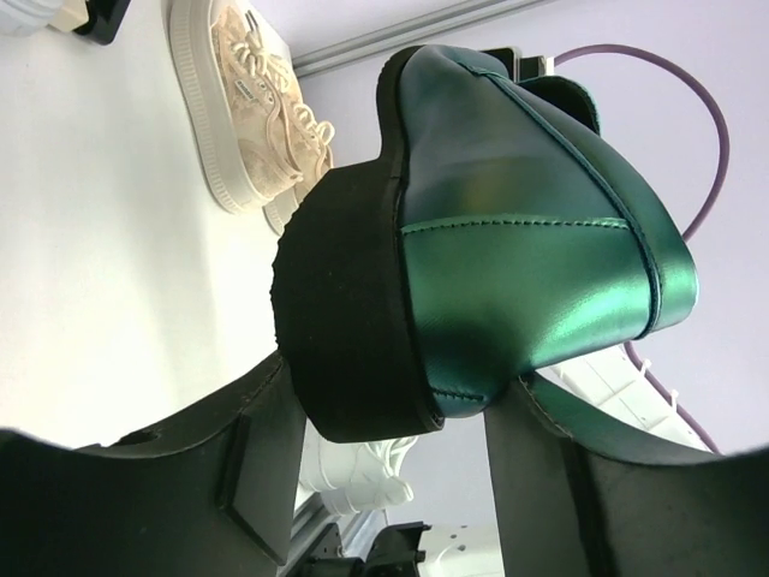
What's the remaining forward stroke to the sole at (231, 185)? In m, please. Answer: approx. 0.324 metres
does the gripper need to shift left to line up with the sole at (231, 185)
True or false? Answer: true
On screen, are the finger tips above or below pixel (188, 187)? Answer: below
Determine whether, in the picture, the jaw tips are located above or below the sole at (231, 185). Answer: below
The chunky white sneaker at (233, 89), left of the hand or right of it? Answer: left
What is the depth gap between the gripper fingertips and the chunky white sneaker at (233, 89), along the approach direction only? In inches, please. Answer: approx. 15.5 inches
